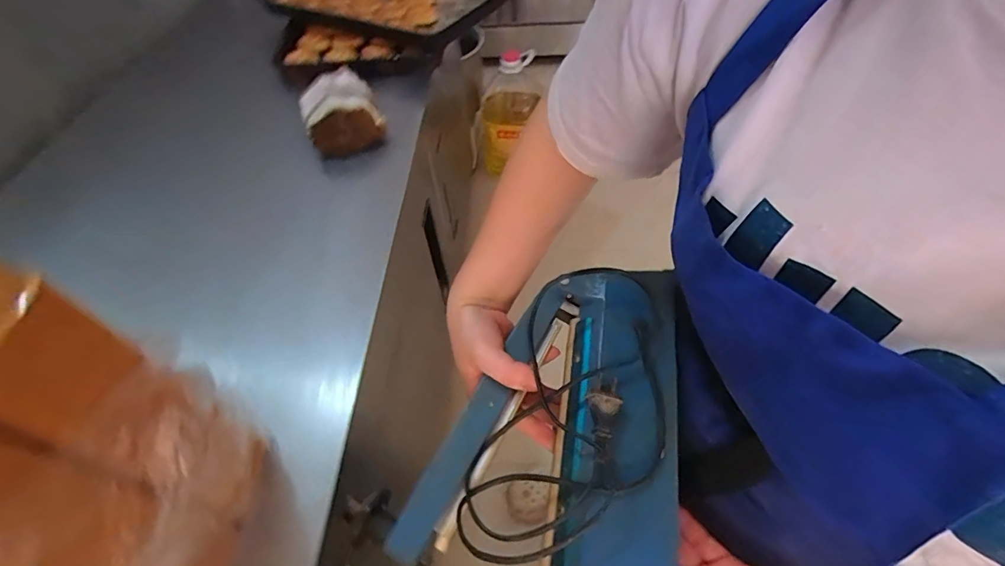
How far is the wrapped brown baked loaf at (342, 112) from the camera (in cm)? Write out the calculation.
Opposite edges: (323, 73), (360, 152)
Real size ≈ 17.1 cm
Apparent size = √((360 − 323)² + (152 − 73)²) = 87 px
Focal length ≈ 460 px
Distance = focal length × real size / apparent size = 460 × 17.1 / 87 = 90.4 cm
